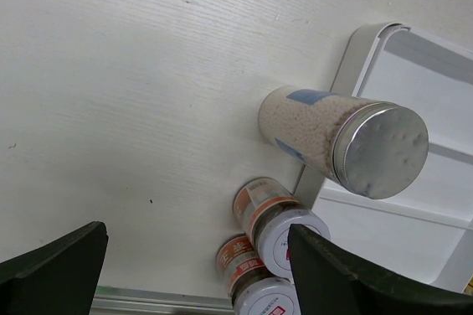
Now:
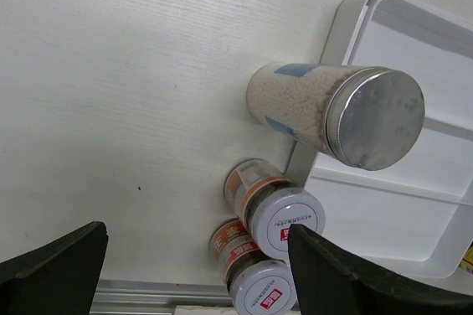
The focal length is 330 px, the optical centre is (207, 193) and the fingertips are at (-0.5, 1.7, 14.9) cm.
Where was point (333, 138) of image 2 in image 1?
[339, 167]
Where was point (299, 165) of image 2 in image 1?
[307, 186]
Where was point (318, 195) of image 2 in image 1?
[325, 217]
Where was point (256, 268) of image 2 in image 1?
[261, 285]
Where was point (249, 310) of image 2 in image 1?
out of view
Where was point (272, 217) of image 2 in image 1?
[279, 237]
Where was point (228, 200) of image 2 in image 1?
[237, 217]
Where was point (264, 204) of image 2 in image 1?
[271, 224]
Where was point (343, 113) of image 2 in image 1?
[349, 144]
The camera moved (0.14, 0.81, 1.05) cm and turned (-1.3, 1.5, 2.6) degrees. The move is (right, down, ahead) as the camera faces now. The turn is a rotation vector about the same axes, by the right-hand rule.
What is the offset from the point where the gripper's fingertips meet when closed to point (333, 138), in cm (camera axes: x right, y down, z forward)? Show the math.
Same point in image 1: (339, 167)
Lens distortion: small
Corrected for the turn = (339, 167) rotated by (1.3, -1.5, -2.6) degrees = (328, 154)
Shift in y = 154 - 138 = 16 px
Pixels from centre = 154 - 193 = -39 px
Depth = (focal length · move down - pixels from centre · move ahead) / shift = (330 · 0.81 - (-39) · 1.05) / 16 = (267.3 - (-40.95)) / 16 = 308.25 / 16 = 19.3 cm
Right of the camera = (x - centre x) · depth / focal length = (333 - 207) · 19.3 / 330 = 7.4 cm
Down from the camera = (y - centre y) · depth / focal length = (138 - 193) · 19.3 / 330 = -3.2 cm
From the fingertips = (right, down, depth) - fingertips = (7.4, -3.2, 19.3) - (-0.5, 1.7, 14.9) = (7.9, -4.9, 4.4) cm
Between the fingers? no
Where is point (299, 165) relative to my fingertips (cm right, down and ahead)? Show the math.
Same point in image 1: (307, 186)
Lens distortion: small
Corrected for the turn = (307, 186) rotated by (1.3, -1.5, -2.6) degrees = (297, 174)
Shift in y = 174 - 165 = 9 px, too small to triangulate
Estimated depth ≈ 32.6 cm
Right of the camera = (x - centre x) · depth / focal length = (299 - 207) · 32.6 / 330 = 9.1 cm
Down from the camera = (y - centre y) · depth / focal length = (165 - 193) · 32.6 / 330 = -2.8 cm
From the fingertips = (right, down, depth) - fingertips = (9.1, -2.8, 32.6) - (-0.5, 1.7, 14.9) = (9.6, -4.5, 17.7) cm
Between the fingers? no
